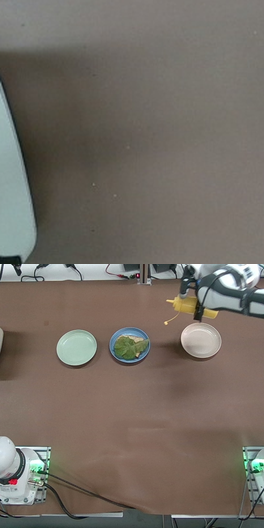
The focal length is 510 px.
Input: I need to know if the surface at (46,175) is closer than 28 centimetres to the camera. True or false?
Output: false
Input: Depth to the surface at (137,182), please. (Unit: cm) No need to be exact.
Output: 59
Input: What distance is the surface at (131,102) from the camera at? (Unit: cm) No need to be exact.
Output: 56
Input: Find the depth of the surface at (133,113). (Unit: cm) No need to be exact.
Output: 56
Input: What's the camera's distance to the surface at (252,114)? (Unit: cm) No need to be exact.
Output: 54
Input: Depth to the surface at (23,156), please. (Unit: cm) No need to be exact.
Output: 60
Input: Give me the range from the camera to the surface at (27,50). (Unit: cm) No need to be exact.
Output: 56
